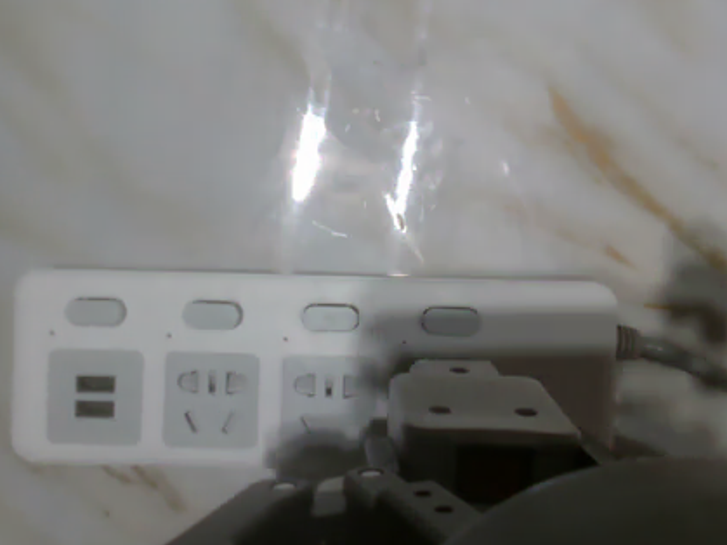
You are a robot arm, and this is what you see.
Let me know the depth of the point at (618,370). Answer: 30.2 centimetres
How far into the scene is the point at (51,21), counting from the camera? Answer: 30.9 centimetres
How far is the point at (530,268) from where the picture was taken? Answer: 30.3 centimetres
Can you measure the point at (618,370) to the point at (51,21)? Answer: 26.0 centimetres
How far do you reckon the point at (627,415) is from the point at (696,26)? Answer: 14.9 centimetres
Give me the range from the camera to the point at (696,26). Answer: 30.0 centimetres
